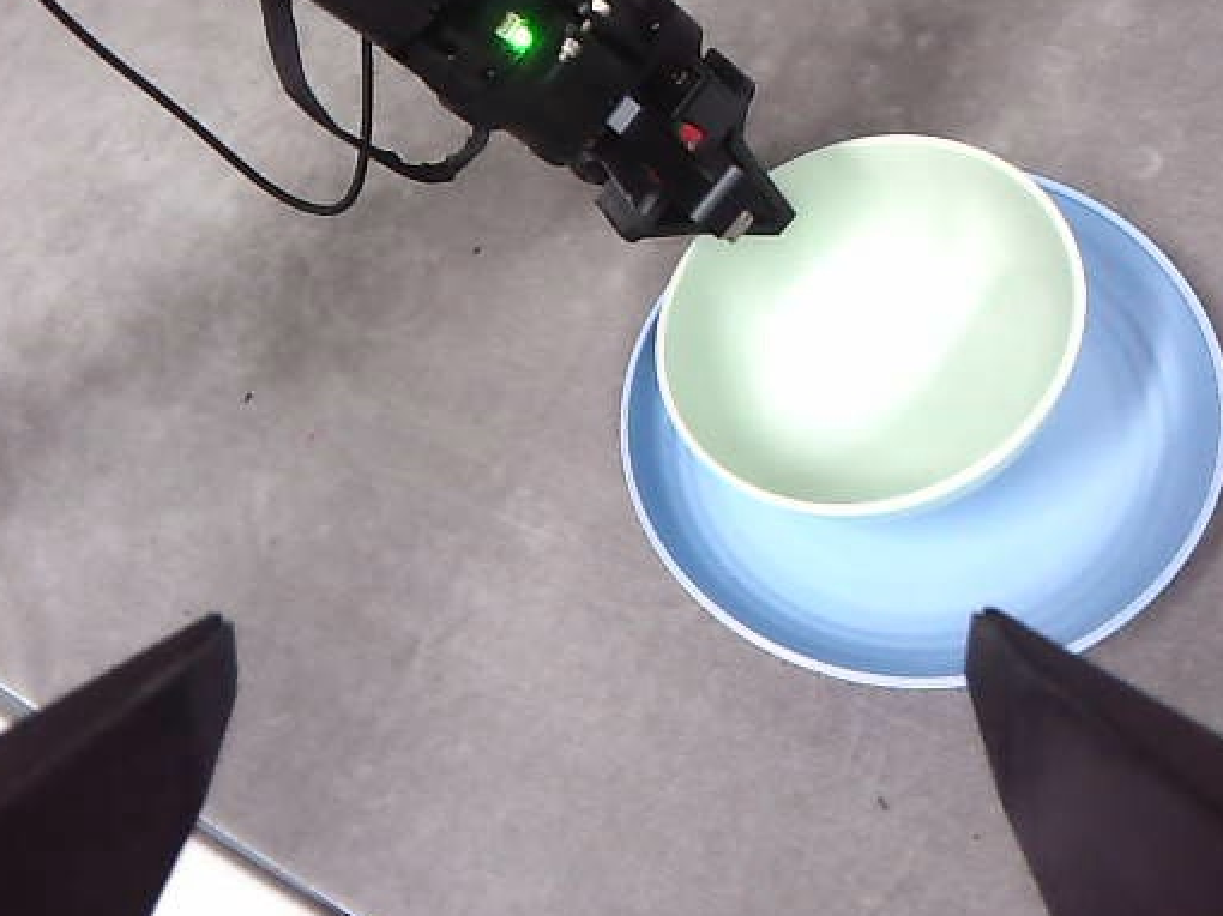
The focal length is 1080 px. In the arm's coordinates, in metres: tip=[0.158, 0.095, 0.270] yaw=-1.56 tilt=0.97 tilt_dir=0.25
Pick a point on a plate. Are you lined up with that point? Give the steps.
Plate: at (1123, 509)
Where the gripper would land, going straight down: (871, 906)
Error right in the image ≈ 0.095 m
Error up in the image ≈ 0.114 m
Image right, in the arm's axes = (cos(yaw), sin(yaw)) = (cos(-1.56), sin(-1.56)) = (0.011, -1.000)
Image up, in the arm's axes = (-sin(yaw), cos(yaw)) = (1.000, 0.011)
Move = error right × image right + error up × image up = 0.095 × (0.011, -1.000) + 0.114 × (1.000, 0.011) = (0.115, -0.094) m
Goal = tip + move = (0.158, 0.095) + (0.115, -0.094) = (0.273, 0.001) m
Length of the move = √(0.115² + (-0.094)²) = 0.149 m
Lined up (within 0.02 m)? 0.149 ≥ 0.02, so no
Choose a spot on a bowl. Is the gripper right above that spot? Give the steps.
Bowl: at (869, 324)
Where the gripper would land, going straight down: (871, 906)
Error right in the image ≈ 0.026 m
Error up in the image ≈ 0.191 m
Image right, in the arm's axes = (cos(yaw), sin(yaw)) = (cos(-1.56), sin(-1.56)) = (0.011, -1.000)
Image up, in the arm's axes = (-sin(yaw), cos(yaw)) = (1.000, 0.011)
Move = error right × image right + error up × image up = 0.026 × (0.011, -1.000) + 0.191 × (1.000, 0.011) = (0.191, -0.024) m
Goal = tip + move = (0.158, 0.095) + (0.191, -0.024) = (0.349, 0.071) m
Length of the move = √(0.191² + (-0.024)²) = 0.193 m
Lined up (within 0.02 m)? 0.193 ≥ 0.02, so no
